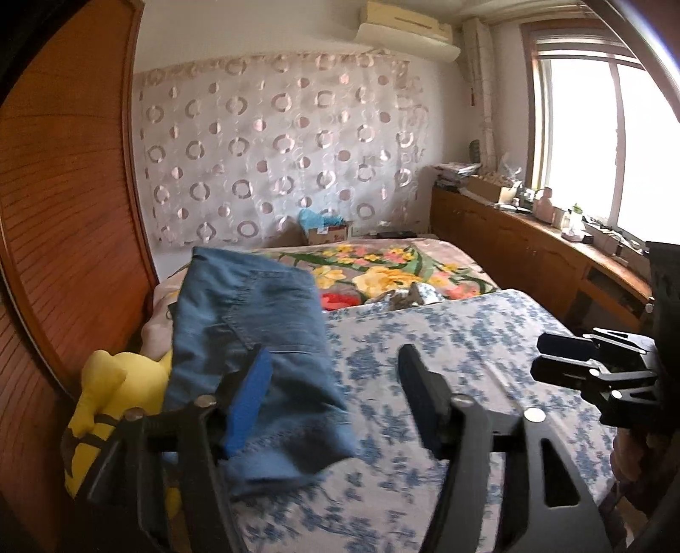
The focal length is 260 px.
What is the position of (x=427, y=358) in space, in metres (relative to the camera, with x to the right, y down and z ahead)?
(0.138, 0.107, 0.357)

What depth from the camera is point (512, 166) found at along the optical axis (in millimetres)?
1520

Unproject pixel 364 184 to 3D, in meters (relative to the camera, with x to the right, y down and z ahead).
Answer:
(0.239, -0.780, 1.916)

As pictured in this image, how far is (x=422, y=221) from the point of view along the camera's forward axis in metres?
2.16

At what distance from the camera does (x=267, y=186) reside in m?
1.76

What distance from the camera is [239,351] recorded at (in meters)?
0.23

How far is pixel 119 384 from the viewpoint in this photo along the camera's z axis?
331mm

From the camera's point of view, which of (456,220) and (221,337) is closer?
(221,337)

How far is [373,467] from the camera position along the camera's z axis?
221 mm

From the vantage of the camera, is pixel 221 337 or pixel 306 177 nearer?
pixel 221 337

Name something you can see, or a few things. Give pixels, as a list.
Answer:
- folded blue jeans [251, 340]
- yellow plush toy [106, 391]
- wooden wardrobe [63, 204]

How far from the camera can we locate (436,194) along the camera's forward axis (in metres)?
2.04

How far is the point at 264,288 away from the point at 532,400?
15.53 inches

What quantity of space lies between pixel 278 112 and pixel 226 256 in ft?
5.55

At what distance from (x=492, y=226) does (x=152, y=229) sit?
247.9 cm

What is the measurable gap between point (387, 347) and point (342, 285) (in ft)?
2.19

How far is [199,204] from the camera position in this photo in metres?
1.68

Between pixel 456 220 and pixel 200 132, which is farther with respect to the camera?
pixel 456 220
